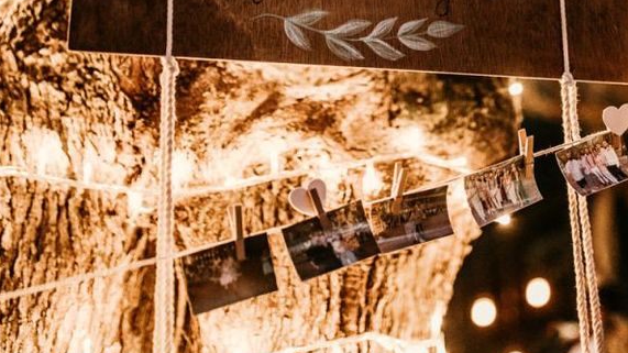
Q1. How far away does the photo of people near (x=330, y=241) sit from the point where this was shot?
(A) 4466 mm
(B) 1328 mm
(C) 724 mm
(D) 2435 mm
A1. (B) 1328 mm

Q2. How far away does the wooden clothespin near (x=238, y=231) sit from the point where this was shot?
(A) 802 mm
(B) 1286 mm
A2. (B) 1286 mm

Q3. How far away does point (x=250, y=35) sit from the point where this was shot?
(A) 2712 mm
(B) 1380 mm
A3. (B) 1380 mm

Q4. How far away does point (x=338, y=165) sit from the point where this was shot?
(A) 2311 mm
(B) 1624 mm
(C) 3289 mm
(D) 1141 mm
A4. (B) 1624 mm

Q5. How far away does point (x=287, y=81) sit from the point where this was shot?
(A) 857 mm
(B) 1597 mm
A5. (B) 1597 mm

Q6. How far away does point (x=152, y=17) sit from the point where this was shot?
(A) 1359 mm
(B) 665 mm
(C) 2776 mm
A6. (A) 1359 mm

